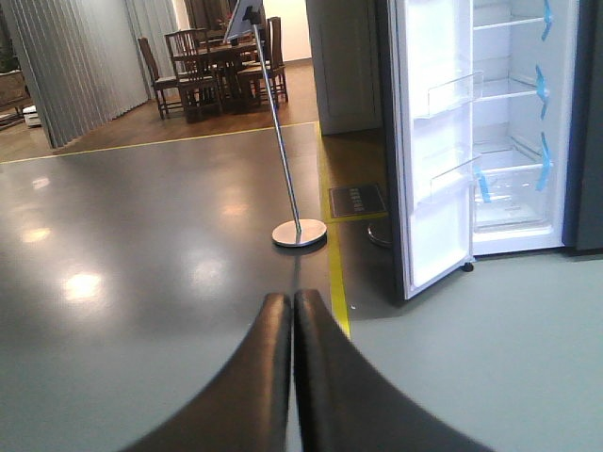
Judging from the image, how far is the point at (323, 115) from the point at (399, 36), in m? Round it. 2.9 meters or so.
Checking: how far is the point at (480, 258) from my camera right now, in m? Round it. Looks like 1.8 meters.
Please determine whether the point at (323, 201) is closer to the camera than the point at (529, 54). nope
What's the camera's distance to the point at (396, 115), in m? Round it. Depth: 1.3 meters.
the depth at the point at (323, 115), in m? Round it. About 4.1 meters from the camera.
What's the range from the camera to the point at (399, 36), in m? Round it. The depth is 1.3 meters.
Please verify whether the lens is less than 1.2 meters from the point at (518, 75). nope
